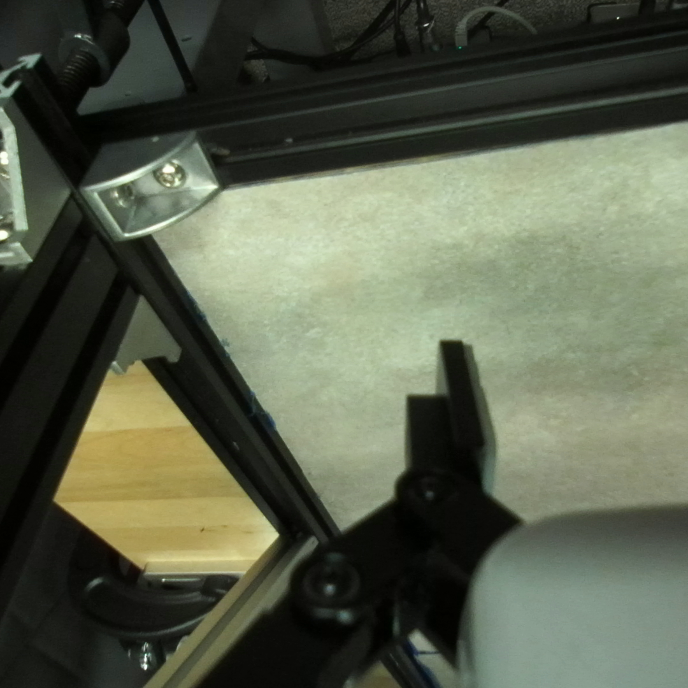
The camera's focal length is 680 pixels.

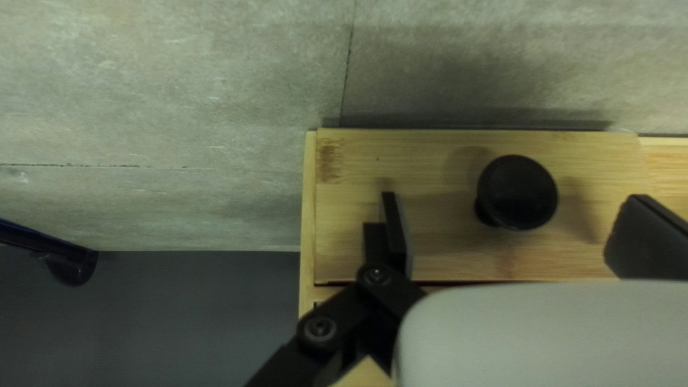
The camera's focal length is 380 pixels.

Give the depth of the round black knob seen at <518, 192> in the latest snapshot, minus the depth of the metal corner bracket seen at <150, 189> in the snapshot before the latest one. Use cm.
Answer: -3.6 cm
